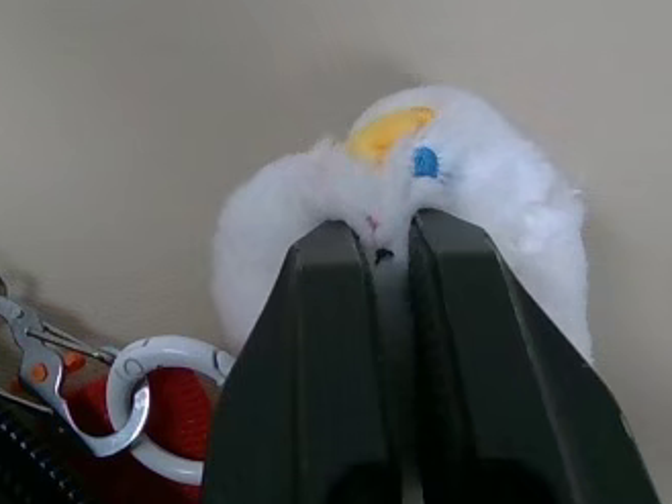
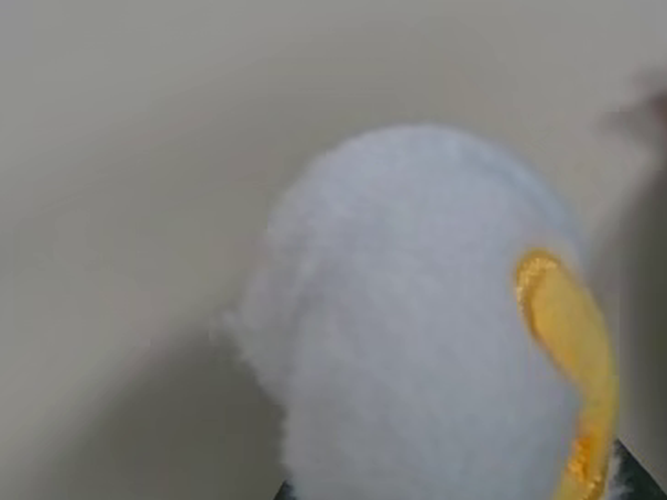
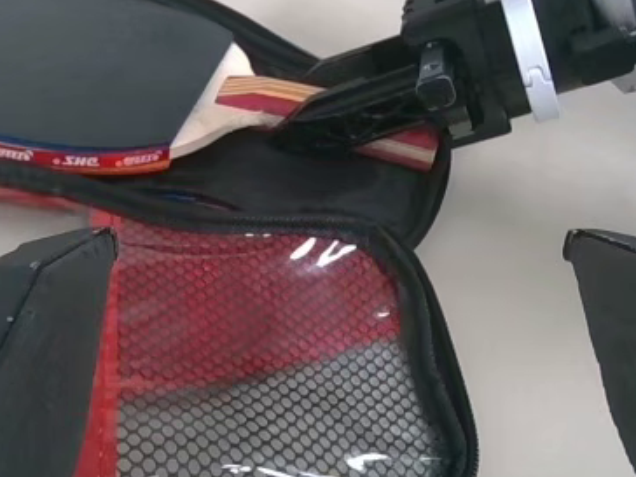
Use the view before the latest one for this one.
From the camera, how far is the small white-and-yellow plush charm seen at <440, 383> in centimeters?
5.7
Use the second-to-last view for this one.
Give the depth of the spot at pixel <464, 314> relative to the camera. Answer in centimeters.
6.0
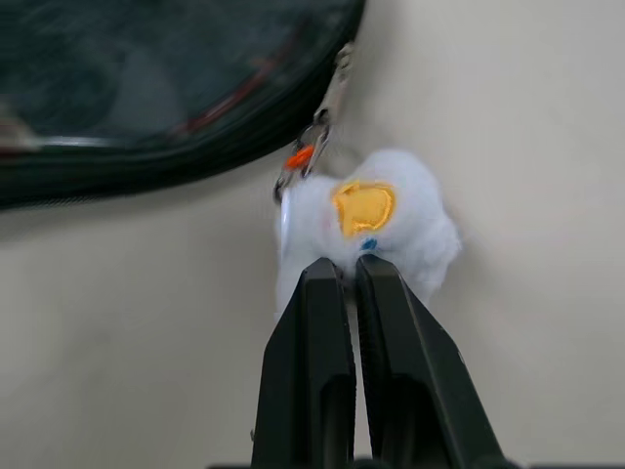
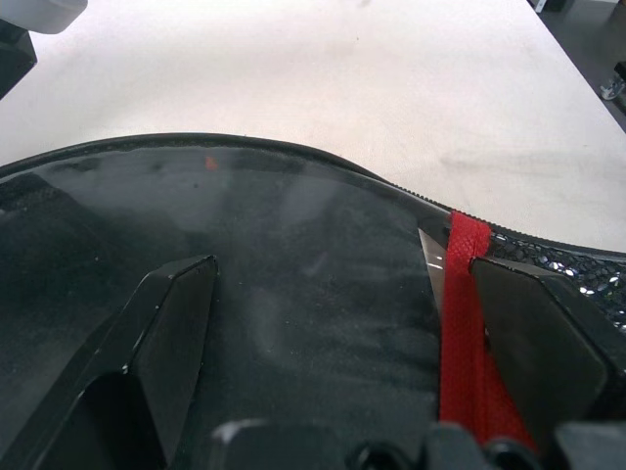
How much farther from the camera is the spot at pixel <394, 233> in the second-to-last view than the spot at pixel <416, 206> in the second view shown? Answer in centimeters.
3.0
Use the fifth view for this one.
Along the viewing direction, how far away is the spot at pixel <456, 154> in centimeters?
16.7
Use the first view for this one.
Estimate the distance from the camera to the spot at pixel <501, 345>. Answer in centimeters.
6.9
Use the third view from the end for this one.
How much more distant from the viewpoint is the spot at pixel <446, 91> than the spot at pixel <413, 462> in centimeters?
3.3
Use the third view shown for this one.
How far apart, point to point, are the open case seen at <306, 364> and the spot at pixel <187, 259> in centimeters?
5.5
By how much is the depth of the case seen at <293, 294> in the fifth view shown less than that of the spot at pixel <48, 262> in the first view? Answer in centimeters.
2.4
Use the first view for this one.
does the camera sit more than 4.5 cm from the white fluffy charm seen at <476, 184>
Yes
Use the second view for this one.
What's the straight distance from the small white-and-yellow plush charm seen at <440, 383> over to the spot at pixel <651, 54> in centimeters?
13.2
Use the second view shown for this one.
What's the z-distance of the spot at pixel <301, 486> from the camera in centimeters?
6.1
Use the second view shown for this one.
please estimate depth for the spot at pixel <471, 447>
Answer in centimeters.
5.6
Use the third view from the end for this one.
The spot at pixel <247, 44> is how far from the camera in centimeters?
35.2
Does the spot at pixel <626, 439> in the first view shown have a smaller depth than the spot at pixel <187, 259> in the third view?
Yes
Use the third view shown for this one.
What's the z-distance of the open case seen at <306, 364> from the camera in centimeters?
22.8
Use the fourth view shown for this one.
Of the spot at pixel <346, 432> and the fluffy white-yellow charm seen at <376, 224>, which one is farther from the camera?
fluffy white-yellow charm seen at <376, 224>
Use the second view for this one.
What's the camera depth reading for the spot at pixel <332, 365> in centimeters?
6.1
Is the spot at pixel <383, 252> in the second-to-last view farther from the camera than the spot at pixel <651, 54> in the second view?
No
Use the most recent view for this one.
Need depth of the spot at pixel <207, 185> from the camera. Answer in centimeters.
12.3
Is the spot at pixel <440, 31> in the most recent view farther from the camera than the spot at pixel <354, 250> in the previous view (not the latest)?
Yes
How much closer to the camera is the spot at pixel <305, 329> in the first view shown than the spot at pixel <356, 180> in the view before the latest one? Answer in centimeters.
3.4
